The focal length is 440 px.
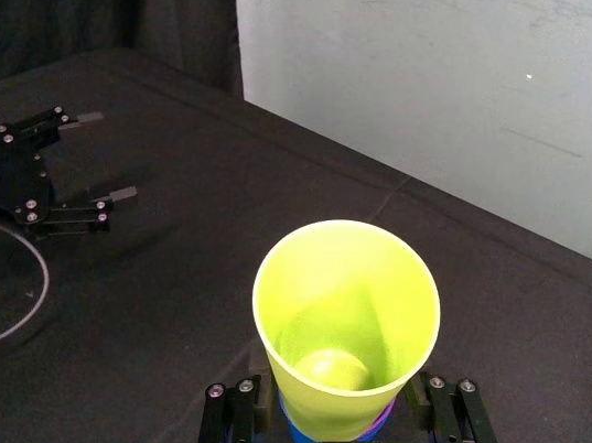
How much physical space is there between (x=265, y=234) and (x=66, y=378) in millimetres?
205

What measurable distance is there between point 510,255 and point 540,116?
313mm

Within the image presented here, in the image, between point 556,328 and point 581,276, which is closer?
point 556,328

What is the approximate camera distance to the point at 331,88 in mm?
860

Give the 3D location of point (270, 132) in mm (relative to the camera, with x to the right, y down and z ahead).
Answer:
(-33, -116, 566)

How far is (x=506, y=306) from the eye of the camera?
37.3 cm

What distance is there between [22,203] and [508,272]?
0.40 metres

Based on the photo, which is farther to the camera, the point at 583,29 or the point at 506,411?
the point at 583,29

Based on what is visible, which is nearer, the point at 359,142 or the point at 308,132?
the point at 308,132

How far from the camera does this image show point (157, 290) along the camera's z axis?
386 mm

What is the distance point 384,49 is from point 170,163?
432 millimetres

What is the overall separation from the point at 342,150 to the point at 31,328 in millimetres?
370

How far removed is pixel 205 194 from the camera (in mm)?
479

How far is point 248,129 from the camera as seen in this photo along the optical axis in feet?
1.87

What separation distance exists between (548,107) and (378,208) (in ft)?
1.12

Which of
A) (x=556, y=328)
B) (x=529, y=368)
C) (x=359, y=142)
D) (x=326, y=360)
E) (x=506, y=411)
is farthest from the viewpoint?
(x=359, y=142)

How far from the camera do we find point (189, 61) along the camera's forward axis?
2.706 feet

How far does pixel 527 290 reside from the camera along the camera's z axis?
385 mm

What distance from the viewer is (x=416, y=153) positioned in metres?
0.80

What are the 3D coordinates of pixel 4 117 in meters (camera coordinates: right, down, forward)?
(-0.392, -0.141, 0.590)

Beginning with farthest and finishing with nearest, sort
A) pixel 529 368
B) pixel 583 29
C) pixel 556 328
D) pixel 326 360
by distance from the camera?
1. pixel 583 29
2. pixel 556 328
3. pixel 529 368
4. pixel 326 360

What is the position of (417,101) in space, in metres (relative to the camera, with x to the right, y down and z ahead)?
(0.211, -0.208, 0.744)

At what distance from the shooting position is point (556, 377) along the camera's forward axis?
32.7 centimetres
